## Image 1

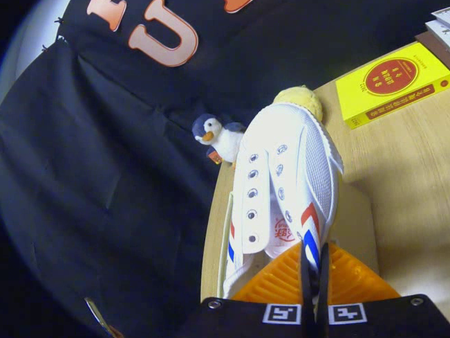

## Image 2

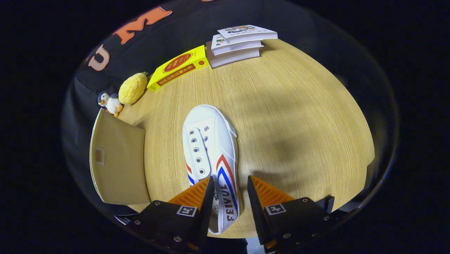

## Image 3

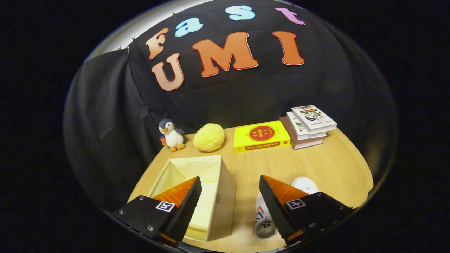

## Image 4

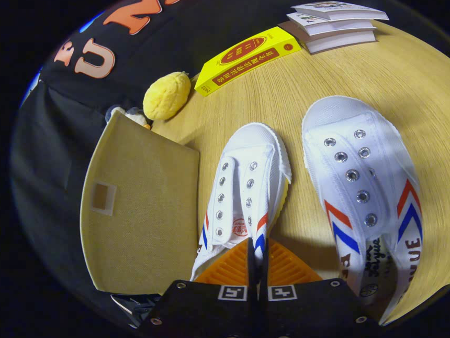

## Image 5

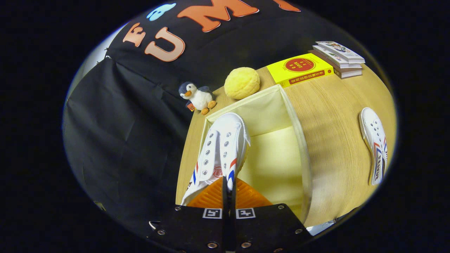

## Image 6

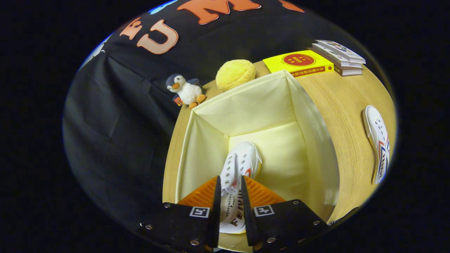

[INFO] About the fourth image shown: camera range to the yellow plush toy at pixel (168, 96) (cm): 40.7
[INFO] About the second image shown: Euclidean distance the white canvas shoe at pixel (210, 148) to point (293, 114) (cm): 15.5
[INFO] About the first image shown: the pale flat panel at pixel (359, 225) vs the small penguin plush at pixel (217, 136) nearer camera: pale flat panel
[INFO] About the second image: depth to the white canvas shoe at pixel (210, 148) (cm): 16.0
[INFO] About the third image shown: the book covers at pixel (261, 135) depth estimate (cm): 51.4
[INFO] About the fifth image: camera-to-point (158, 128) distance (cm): 86.0
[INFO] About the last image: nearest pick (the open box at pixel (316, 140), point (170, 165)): open box at pixel (316, 140)
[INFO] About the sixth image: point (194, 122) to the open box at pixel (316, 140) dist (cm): 20.2
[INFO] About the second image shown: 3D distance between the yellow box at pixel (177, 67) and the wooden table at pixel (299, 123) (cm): 40.1
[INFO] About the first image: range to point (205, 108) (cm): 100.4
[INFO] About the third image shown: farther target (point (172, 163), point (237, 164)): point (237, 164)
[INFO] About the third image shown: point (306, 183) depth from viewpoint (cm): 23.8
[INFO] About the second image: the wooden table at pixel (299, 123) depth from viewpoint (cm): 17.5
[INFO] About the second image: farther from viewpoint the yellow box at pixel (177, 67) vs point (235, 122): yellow box at pixel (177, 67)
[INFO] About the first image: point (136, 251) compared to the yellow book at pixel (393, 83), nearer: yellow book at pixel (393, 83)
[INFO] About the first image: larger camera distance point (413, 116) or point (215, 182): point (215, 182)
